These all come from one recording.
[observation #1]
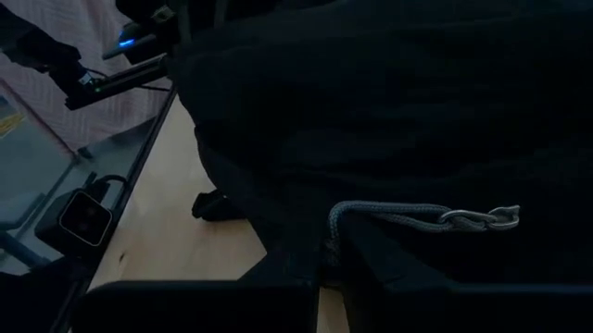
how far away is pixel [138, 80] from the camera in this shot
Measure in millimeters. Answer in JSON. {"result_mm": 631}
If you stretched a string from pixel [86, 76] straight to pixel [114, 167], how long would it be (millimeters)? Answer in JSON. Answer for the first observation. {"result_mm": 1787}
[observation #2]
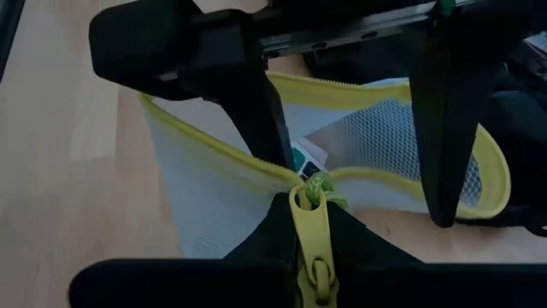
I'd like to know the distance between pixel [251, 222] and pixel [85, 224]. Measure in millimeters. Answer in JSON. {"result_mm": 200}
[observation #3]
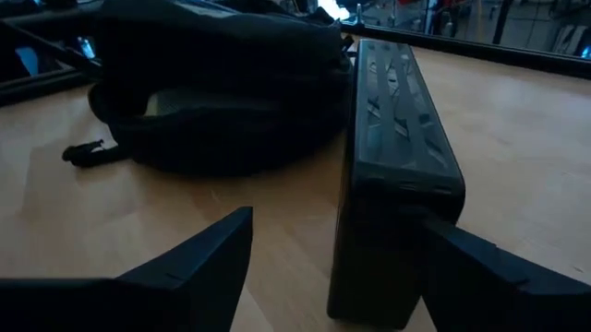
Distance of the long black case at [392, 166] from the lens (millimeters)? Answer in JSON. {"result_mm": 99}
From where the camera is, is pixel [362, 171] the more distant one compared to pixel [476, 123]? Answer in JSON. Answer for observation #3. {"result": false}
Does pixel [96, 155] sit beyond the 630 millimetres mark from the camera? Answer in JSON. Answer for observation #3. {"result": false}
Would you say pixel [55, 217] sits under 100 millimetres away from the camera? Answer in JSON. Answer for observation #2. {"result": false}
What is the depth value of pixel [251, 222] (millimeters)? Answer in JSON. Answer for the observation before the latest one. {"result_mm": 134}
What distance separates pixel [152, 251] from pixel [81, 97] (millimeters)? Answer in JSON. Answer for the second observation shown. {"result_mm": 195}
